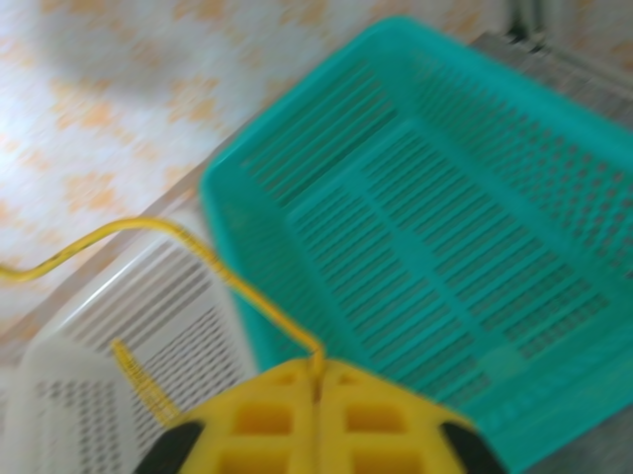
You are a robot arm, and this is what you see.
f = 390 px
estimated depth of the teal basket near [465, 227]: 13.6 inches
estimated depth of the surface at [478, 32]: 17.8 inches
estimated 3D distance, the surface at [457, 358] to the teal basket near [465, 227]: 4.5 inches
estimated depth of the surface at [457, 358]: 11.8 inches
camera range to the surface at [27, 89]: 12.4 inches
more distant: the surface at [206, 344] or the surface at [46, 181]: the surface at [206, 344]
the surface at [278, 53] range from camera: 14.9 inches
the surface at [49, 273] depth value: 17.3 inches
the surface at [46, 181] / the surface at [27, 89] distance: 3.6 inches
